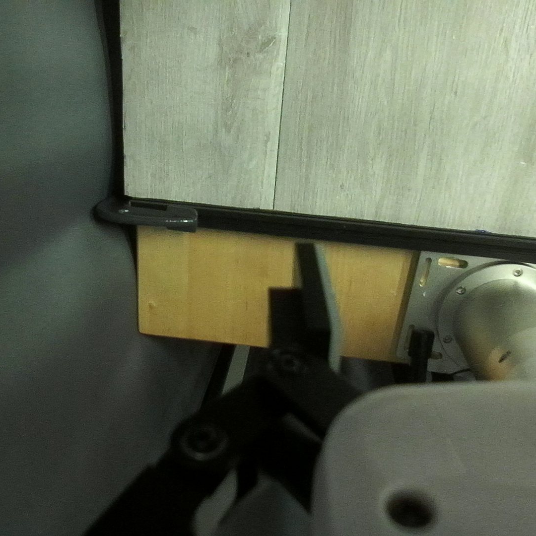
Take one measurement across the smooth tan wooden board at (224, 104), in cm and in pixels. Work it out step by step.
True span ~ 15.4 cm
Endpoints: (123, 104), (280, 104)
Span in the image = 280 - 123 = 157 px
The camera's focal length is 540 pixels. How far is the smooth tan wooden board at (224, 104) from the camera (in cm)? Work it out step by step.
Distance from the camera = focal length * true span / span in the image = 540 * 15.4 / 157 = 53.0 cm
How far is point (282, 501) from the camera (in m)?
0.640
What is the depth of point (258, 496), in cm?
63.7
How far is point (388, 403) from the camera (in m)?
0.079
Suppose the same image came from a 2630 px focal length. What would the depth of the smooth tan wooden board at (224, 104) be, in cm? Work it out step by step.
Distance from the camera = focal length * true span / span in the image = 2630 * 15.4 / 157 = 258.0 cm
